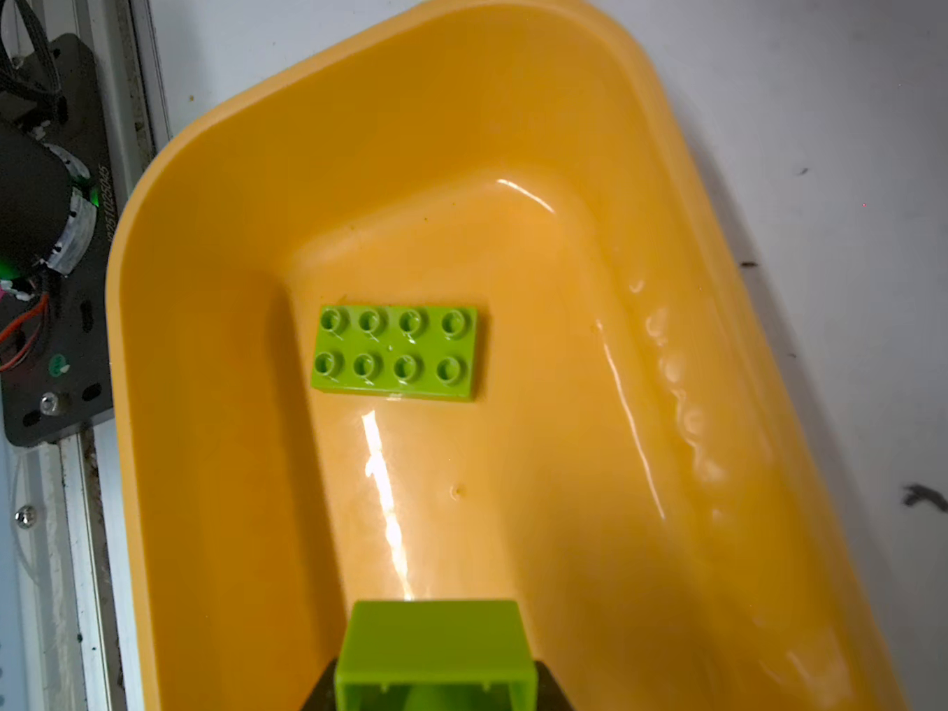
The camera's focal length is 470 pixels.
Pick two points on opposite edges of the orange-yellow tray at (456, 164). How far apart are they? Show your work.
Physical size: about 16.3 cm
Edge pixels: (123, 471), (790, 407)
Apparent size = sqrt((790 - 123)^2 + (471 - 407)^2) = 670 px
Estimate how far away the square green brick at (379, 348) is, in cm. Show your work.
Physical size: about 6.3 cm
Edge pixels: (315, 344), (475, 354)
Apparent size = sqrt((475 - 315)^2 + (354 - 344)^2) = 160 px
Distance = focal length * physical size / apparent size = 470 * 6.3 / 160 = 18.5 cm
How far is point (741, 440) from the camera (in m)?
0.105
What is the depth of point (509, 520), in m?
0.168
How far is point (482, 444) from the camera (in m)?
0.174
